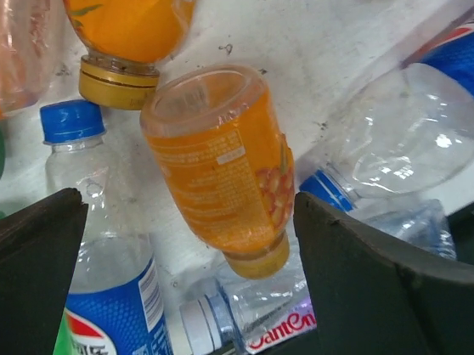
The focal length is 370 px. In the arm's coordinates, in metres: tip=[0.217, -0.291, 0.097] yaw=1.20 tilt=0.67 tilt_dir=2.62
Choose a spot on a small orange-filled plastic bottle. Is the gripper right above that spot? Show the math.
Small orange-filled plastic bottle: at (222, 173)
Going straight down, the gripper lands at: (184, 185)
Offset right in the image ~ 0.017 m
Offset up in the image ~ 0.007 m
Image right, in the arm's axes = (cos(yaw), sin(yaw)) = (cos(1.20), sin(1.20)) = (0.362, 0.932)
Image up, in the arm's axes = (-sin(yaw), cos(yaw)) = (-0.932, 0.362)
Move = offset right * image right + offset up * image up = 0.017 * (0.362, 0.932) + 0.007 * (-0.932, 0.362) = (0.000, 0.018) m
Goal = tip + move = (0.217, -0.291) + (0.000, 0.018) = (0.217, -0.273) m
Distance to move = sqrt(0.000**2 + 0.018**2) = 0.018 m
Lined up (within 0.02 m)? 0.018 < 0.02, so yes
